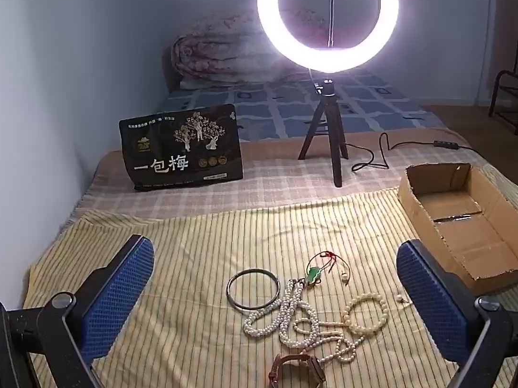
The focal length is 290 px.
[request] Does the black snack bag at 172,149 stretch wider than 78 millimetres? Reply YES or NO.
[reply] YES
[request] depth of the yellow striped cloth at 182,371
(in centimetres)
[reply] It's roughly 24.9 centimetres from the lens.
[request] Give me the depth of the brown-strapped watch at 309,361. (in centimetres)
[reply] 25.0 centimetres from the camera.
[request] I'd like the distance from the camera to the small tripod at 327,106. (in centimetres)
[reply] Looks like 54.7 centimetres.
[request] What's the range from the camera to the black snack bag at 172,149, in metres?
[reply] About 0.546 metres from the camera.
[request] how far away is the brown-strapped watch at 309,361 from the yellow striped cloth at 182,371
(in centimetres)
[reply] I'd say 14.0 centimetres.
